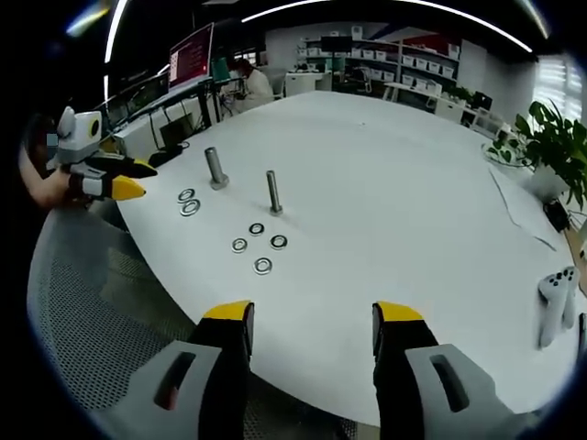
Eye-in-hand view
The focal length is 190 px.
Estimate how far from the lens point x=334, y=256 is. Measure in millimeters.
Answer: ~200 millimeters.
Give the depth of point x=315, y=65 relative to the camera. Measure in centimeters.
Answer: ~402.4 centimeters.
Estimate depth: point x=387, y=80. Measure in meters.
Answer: ~3.712 meters.
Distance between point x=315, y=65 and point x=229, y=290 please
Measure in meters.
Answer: ~5.750 meters.
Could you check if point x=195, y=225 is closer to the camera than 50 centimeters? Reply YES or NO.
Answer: YES.
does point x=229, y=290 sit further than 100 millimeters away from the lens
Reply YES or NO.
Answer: YES.
